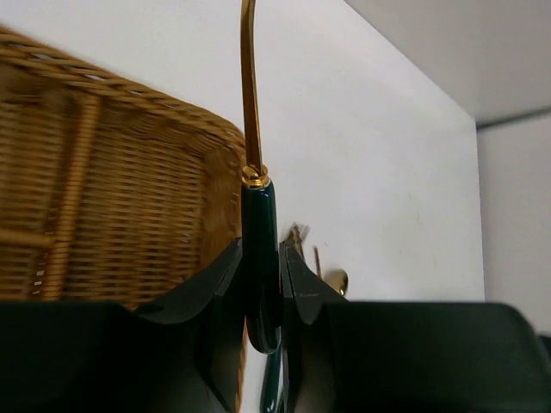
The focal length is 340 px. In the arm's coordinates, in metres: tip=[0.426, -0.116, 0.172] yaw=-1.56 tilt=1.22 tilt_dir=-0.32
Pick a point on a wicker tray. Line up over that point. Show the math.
Wicker tray: pixel (119, 176)
Going straight down, the gripper lands at: (140, 261)
Gap right in the picture ≈ -0.022 m
Gap up in the picture ≈ 0.062 m
Picture right, in the arm's axes = (cos(yaw), sin(yaw)) = (cos(-1.56), sin(-1.56)) = (0.011, -1.000)
Picture up, in the arm's axes = (-sin(yaw), cos(yaw)) = (1.000, 0.011)
Move = gap right × picture right + gap up × picture up = -0.022 × (0.011, -1.000) + 0.062 × (1.000, 0.011) = (0.062, 0.023) m
Goal = tip + move = (0.426, -0.116) + (0.062, 0.023) = (0.488, -0.093) m
Distance to move = √(0.062² + 0.023²) = 0.066 m
Lined up to begin with (within 0.02 m)? 0.066 ≥ 0.02, so no
